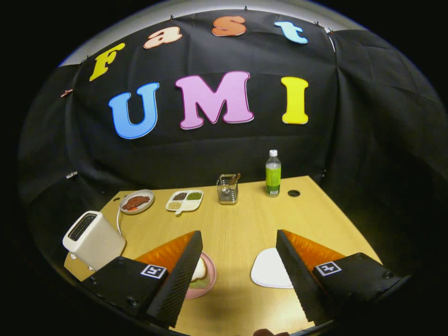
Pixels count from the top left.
Q: How far away from the viewer does the pale wooden table at (240,219) sit?
A: Depth: 0.497 metres.
Q: dist the spot at pixel (148,192) to the divided dish at (185,200)?
A: I get 0.264 metres.
Q: Compute the depth of the green-labelled bottle at (273,172) in camera coordinates.
A: Looks like 0.544 metres.
